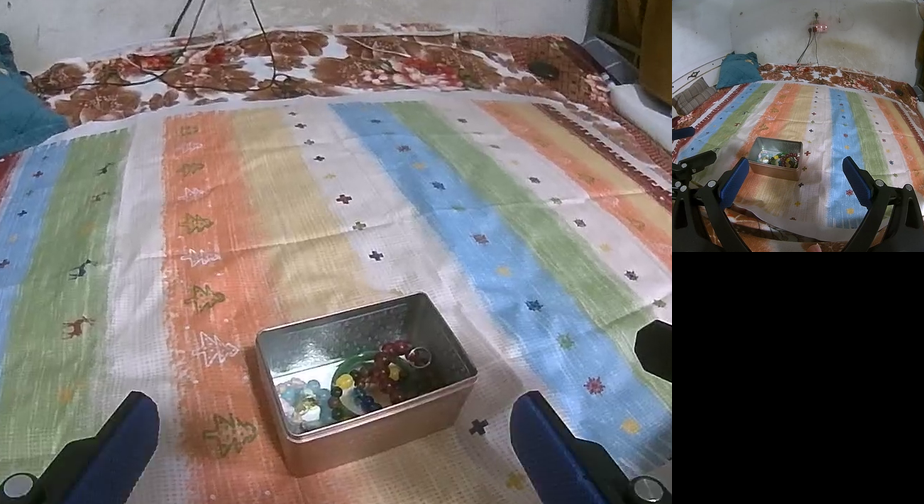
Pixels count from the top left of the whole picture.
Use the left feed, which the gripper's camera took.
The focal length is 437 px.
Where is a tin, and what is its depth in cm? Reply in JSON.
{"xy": [400, 430], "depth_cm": 29.9}
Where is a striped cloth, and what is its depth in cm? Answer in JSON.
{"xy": [212, 205], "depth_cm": 54.1}
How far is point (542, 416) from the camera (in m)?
0.095
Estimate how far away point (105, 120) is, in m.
0.737
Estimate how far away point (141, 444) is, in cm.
10.0
